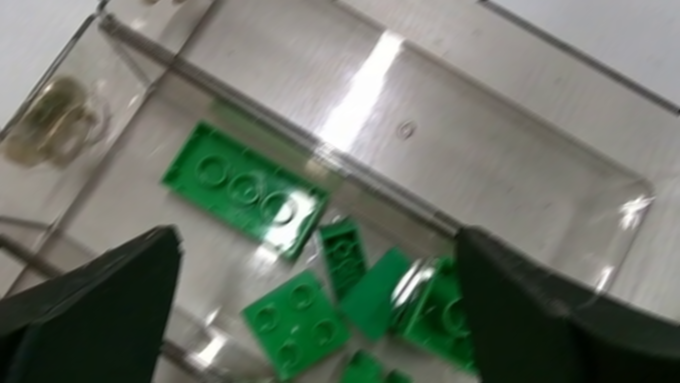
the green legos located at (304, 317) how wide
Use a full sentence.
The width across the green legos located at (304, 317) works out to 0.032 m.
